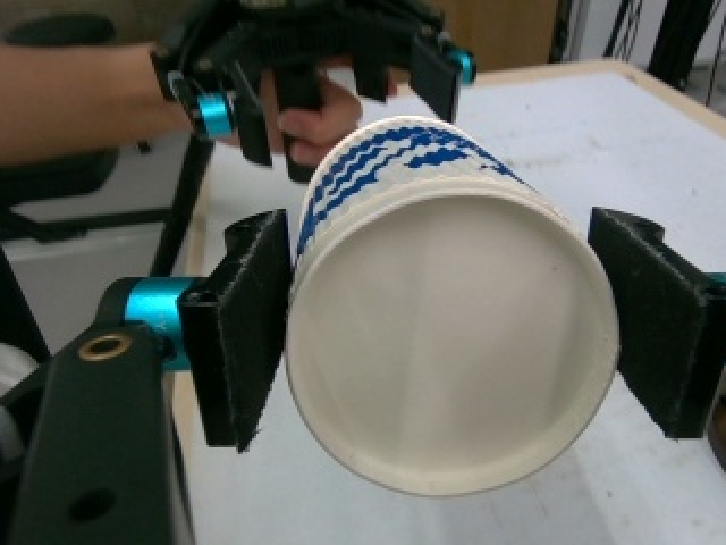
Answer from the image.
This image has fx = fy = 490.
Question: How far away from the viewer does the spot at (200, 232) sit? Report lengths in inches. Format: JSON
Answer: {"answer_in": 16.4}

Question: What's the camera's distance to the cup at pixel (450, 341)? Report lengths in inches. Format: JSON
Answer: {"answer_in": 3.3}

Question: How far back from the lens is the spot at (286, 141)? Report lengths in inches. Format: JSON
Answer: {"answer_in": 11.6}

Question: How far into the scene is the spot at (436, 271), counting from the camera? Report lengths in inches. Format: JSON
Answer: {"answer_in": 3.2}

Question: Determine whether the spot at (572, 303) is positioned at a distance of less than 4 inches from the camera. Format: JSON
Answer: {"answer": true}

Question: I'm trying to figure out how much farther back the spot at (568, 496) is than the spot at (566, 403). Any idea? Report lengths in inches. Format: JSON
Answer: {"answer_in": 5.5}

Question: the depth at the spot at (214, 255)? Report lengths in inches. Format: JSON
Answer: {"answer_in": 15.4}

